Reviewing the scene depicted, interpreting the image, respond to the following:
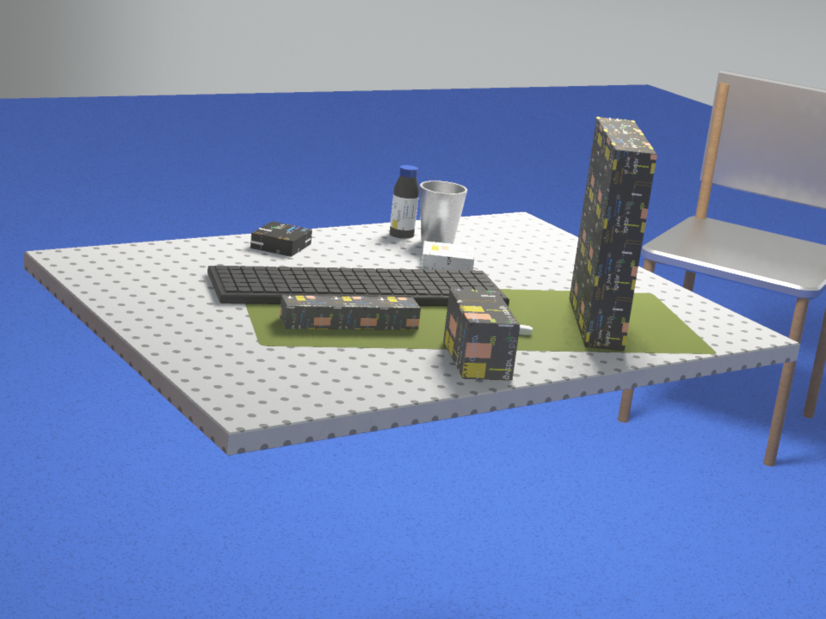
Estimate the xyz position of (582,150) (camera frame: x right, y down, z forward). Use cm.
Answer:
(74.6, -70.0, 664.9)

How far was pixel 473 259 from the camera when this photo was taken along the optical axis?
2.377m

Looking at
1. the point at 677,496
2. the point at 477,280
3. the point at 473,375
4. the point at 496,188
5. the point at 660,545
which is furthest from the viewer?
the point at 496,188

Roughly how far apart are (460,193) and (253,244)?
35.3 centimetres

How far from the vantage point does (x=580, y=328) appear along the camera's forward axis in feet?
7.163

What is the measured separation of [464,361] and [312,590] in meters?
1.058

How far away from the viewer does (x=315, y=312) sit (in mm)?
2071

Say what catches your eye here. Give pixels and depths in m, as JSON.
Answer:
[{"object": "box", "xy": [611, 232], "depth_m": 2.072}]

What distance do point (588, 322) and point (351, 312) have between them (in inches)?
13.12

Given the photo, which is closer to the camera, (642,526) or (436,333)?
(436,333)

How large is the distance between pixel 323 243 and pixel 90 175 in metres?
3.153

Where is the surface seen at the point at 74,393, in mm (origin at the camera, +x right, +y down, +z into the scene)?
(-811, 201, 3613)

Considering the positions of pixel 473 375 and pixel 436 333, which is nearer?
pixel 473 375

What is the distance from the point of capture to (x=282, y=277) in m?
2.231

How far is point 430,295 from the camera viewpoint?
2.226 m

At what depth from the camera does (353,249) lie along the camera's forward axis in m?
2.443

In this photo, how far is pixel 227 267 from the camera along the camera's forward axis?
2.244 metres

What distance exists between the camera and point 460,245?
2.438 metres
